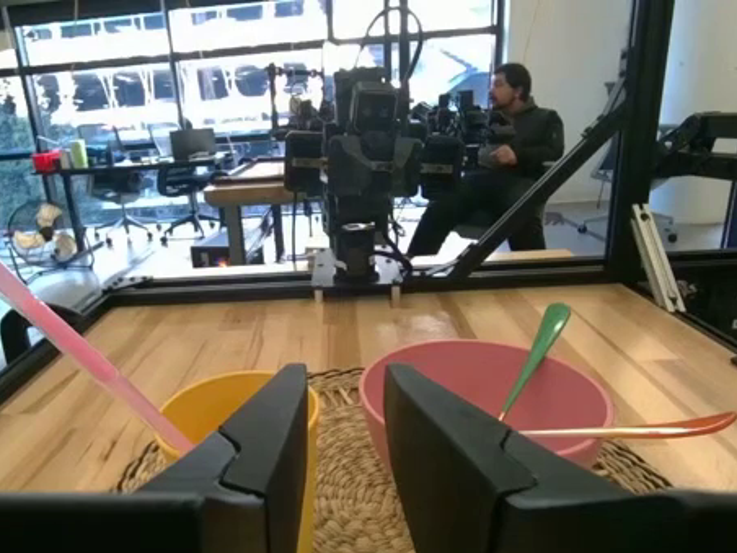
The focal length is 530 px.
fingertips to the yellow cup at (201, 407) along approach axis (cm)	15.1
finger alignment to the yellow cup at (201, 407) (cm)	left 6.4, then down 9.7
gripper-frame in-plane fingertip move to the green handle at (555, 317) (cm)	right 17.3, then down 8.7
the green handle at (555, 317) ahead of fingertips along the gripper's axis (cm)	25.7
